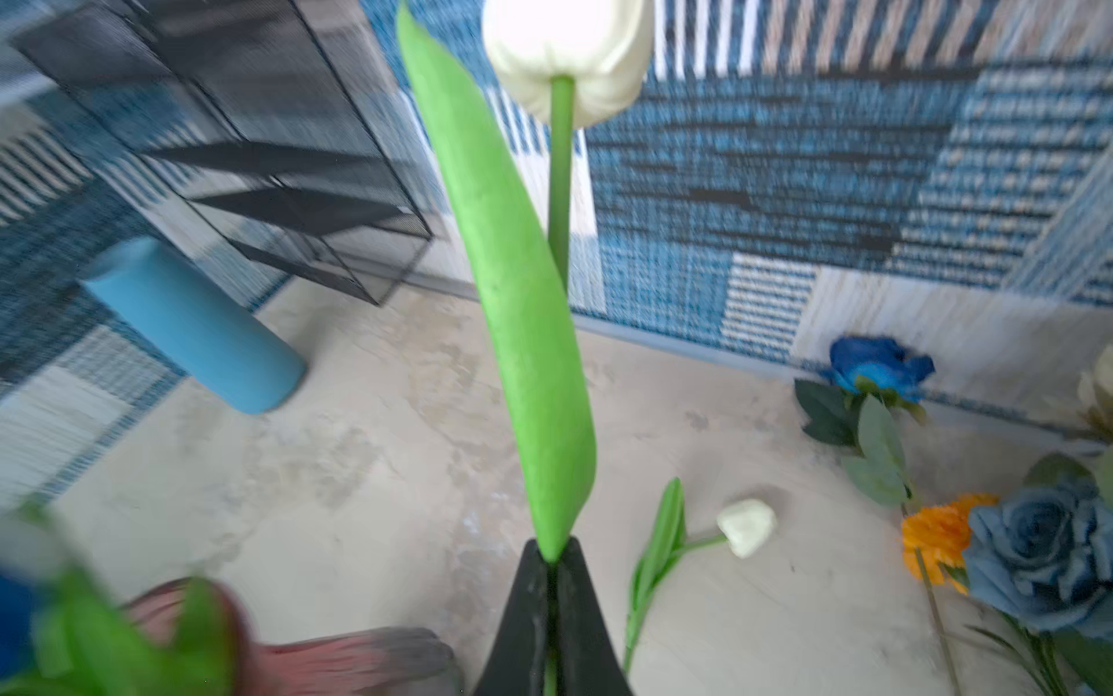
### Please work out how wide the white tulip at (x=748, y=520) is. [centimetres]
4.0 cm.

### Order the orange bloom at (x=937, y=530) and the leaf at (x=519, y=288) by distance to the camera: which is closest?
The leaf.

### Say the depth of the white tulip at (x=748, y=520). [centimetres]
30.4 cm.

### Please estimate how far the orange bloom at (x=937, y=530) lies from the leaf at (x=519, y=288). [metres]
0.351 m.

